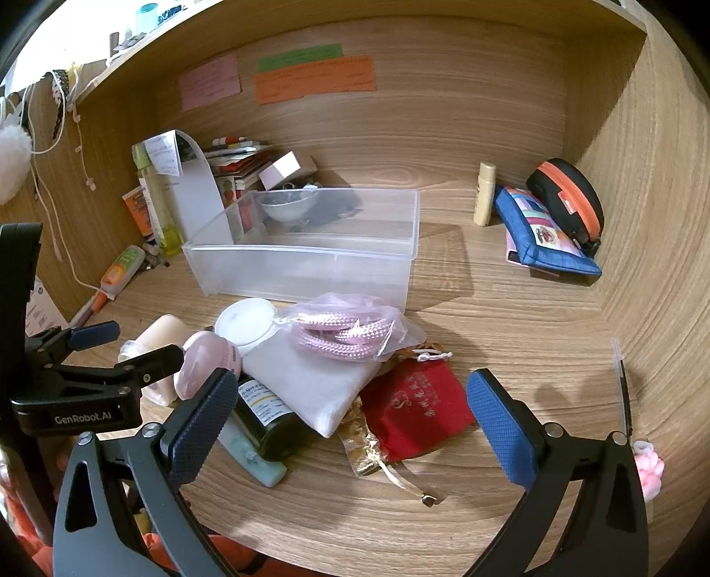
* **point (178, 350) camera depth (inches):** 6
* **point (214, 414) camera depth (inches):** 3
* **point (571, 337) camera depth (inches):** 9
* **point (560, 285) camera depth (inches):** 11
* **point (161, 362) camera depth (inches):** 5
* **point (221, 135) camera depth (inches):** 16
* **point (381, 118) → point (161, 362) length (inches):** 17
